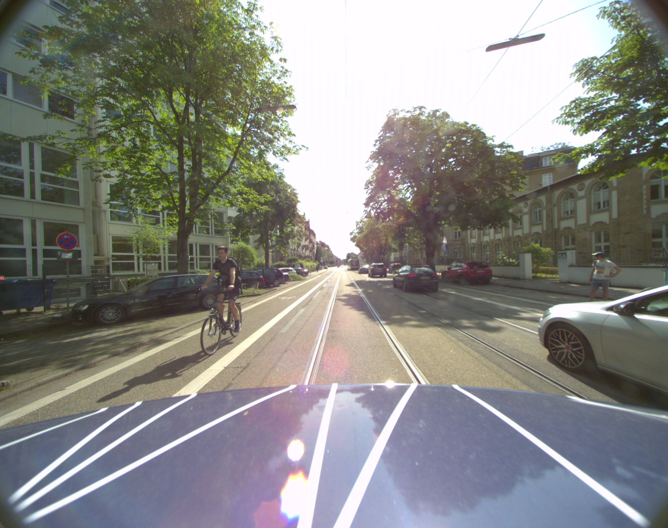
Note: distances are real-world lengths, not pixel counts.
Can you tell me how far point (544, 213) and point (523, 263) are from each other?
947cm

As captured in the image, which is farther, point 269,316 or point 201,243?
point 201,243

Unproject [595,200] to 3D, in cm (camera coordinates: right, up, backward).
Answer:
(1966, 501, -1773)

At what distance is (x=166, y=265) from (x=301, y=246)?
54.1m

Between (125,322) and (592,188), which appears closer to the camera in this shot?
(125,322)

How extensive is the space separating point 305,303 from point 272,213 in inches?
676

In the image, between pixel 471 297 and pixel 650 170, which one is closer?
pixel 650 170

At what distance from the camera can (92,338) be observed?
20.6 ft

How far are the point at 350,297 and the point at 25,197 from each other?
636 inches

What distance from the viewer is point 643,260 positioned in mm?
15141

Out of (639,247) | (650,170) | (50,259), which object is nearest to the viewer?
(650,170)

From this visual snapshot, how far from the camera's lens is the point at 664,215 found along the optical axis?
14.7 meters

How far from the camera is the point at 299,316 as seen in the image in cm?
785

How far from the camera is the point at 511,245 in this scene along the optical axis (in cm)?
2639

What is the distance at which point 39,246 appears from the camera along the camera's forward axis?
1142 cm

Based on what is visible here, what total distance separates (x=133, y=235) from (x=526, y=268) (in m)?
26.8

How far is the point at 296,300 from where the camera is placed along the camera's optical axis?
38.6ft

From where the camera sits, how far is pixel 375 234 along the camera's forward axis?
50611 mm

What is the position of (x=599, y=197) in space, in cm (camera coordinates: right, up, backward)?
(1972, 515, -1753)

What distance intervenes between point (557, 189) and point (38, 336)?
3253 cm

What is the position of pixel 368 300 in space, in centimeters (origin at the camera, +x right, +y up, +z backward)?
(154, -154, -1075)

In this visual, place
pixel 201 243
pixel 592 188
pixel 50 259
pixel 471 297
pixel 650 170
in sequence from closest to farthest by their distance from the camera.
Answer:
pixel 650 170 → pixel 471 297 → pixel 50 259 → pixel 592 188 → pixel 201 243

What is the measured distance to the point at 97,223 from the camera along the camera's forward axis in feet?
54.6
